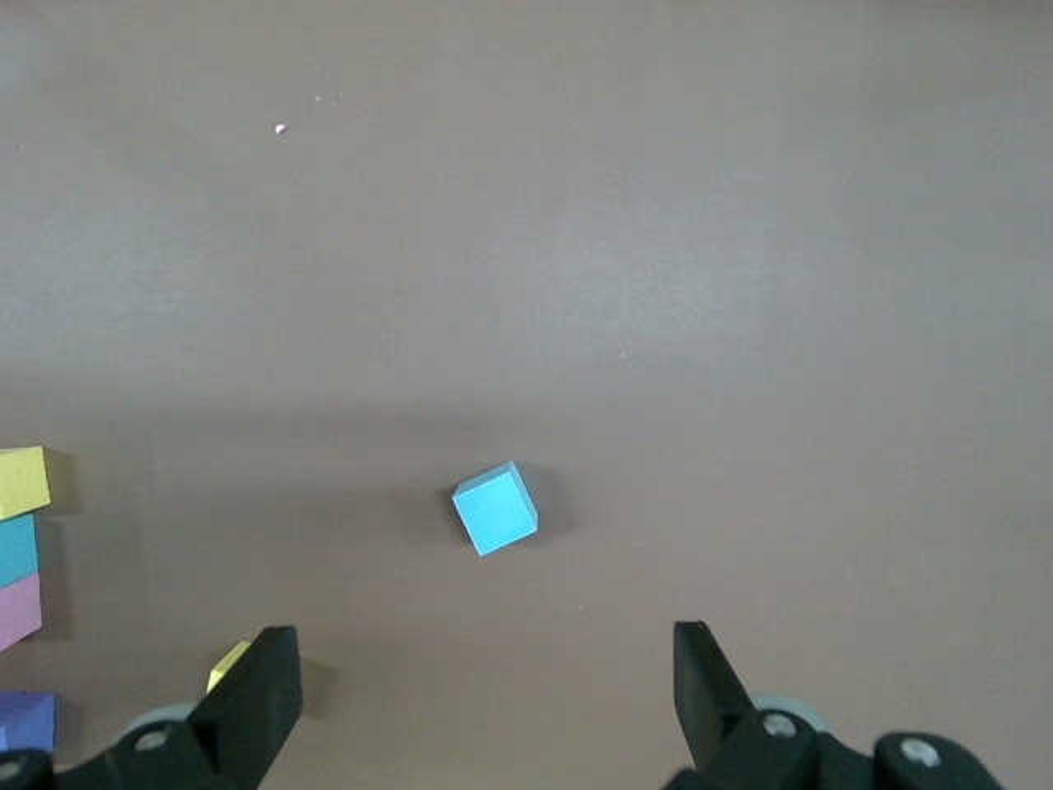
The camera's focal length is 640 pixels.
Is the yellow block at (23, 476) neither left of the centre nor in the exact middle of the photo?
No
Suppose a hand passes sideways just in front of the lens, blocking the yellow block at (23, 476) earlier than the light blue block at (499, 514). From which side, right or left, did it enter?
Left
